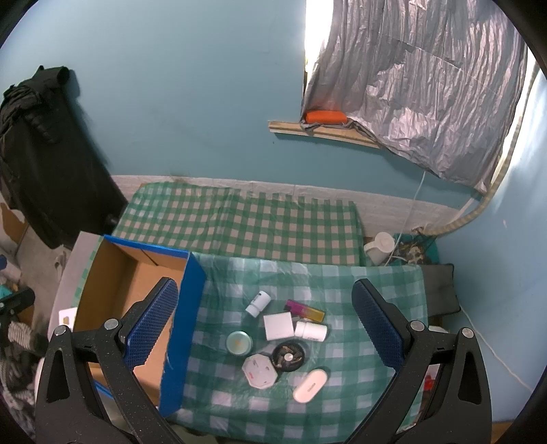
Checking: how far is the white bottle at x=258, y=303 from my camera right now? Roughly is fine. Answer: Depth: 38 cm.
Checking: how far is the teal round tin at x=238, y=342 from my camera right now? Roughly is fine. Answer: Depth: 30 cm.
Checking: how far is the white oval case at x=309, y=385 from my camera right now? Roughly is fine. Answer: Depth: 28 cm.
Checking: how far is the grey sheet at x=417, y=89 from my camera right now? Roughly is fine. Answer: Depth: 48 cm.
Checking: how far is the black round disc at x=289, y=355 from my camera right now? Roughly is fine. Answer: Depth: 31 cm.
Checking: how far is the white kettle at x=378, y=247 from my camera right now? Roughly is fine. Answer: Depth: 95 cm.
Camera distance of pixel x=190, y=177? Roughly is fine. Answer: Roughly 101 cm.
